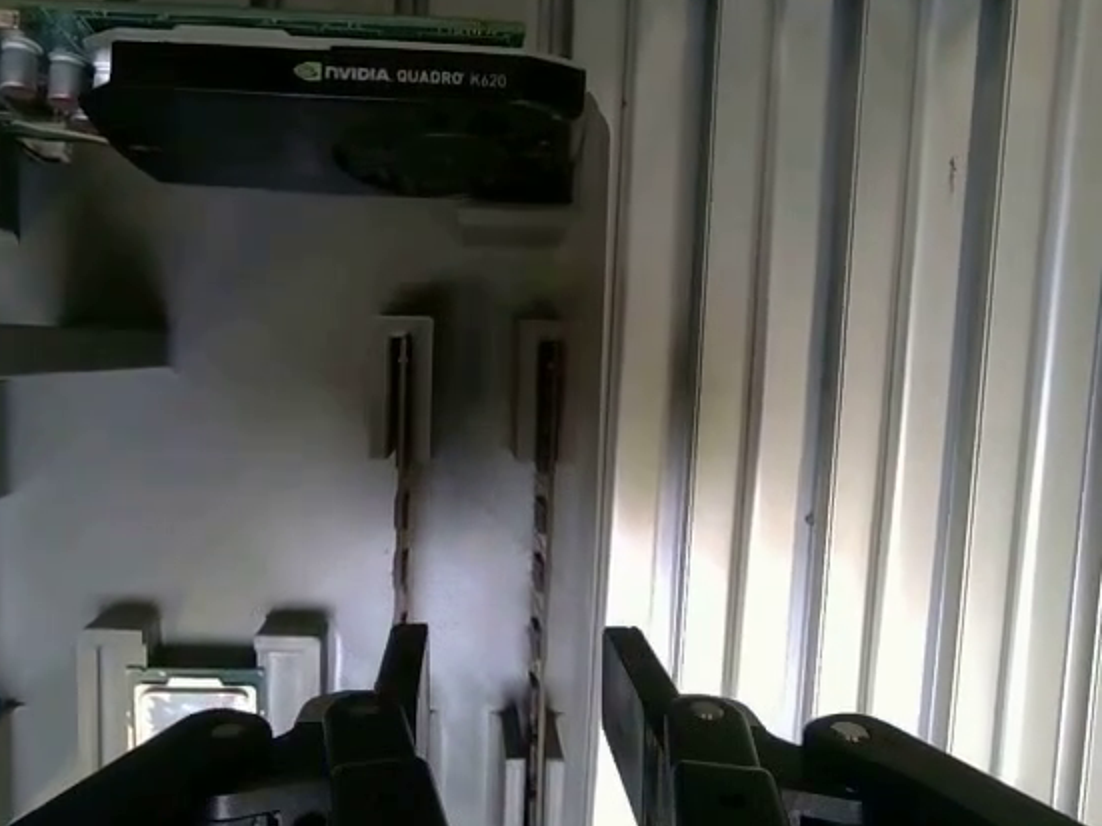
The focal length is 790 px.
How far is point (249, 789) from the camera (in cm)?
9.8
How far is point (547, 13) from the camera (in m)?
0.21
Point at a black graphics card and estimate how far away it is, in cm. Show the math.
Location: (273, 113)
Edges: (81, 98), (579, 132)
Span in pixels = √((579 - 81)² + (132 - 98)²) = 499 px
Real span ≈ 9.0 cm
Distance = focal length × real span / span in pixels = 790 × 9.0 / 499 = 14.2 cm
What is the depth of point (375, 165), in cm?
16.9
